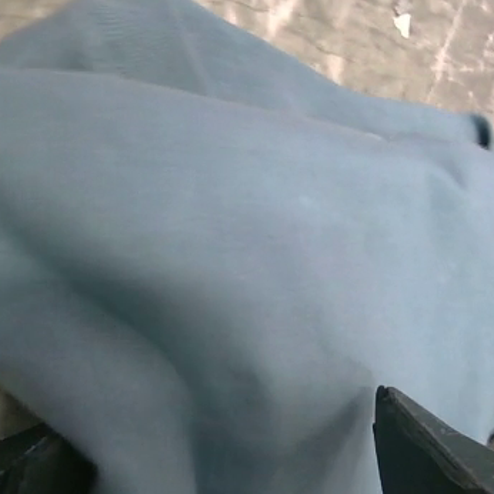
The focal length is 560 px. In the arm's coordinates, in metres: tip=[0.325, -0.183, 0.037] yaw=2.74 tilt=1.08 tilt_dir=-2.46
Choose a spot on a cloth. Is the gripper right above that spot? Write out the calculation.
Cloth: pixel (192, 243)
Going straight down, the gripper lands at: (251, 395)
Error right in the picture ≈ -0.020 m
Error up in the picture ≈ 0.038 m
Picture right, in the arm's axes = (cos(yaw), sin(yaw)) = (cos(2.74), sin(2.74)) = (-0.920, 0.391)
Picture up, in the arm's axes = (-sin(yaw), cos(yaw)) = (-0.391, -0.920)
Move = error right × picture right + error up × picture up = -0.020 × (-0.920, 0.391) + 0.038 × (-0.391, -0.920) = (0.004, -0.043) m
New position = tip + move = (0.325, -0.183) + (0.004, -0.043) = (0.329, -0.226) m
Length of the move = √(0.004² + (-0.043)²) = 0.043 m
Lined up (within 0.02 m)? 0.043 ≥ 0.02, so no
